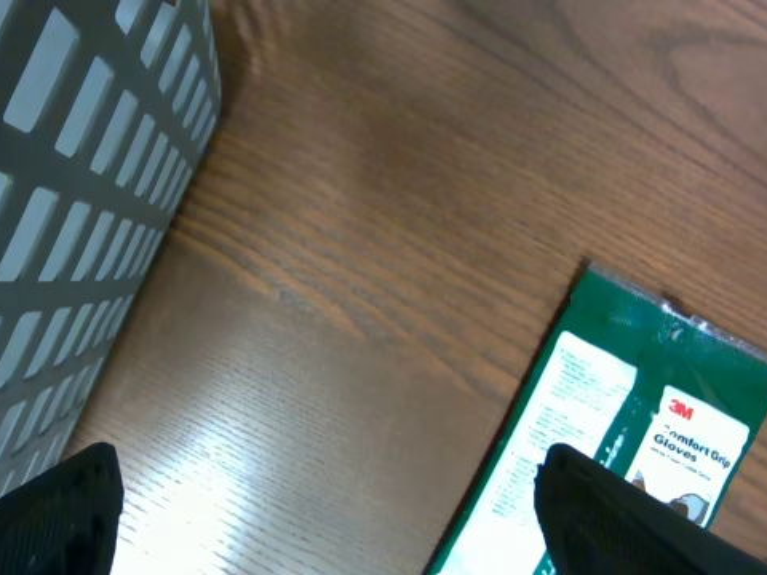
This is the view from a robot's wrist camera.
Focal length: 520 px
1. Sideways and up-down adjustment to point the claw at the grey basket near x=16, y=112?
Move the gripper 66 mm to the left and 58 mm up.
2. Where does the light green packet sit laterally compared with the fingertips?
Maybe 195 mm to the right.
3. How far does the hand have to reach forward to get level with the light green packet?
184 mm ahead.
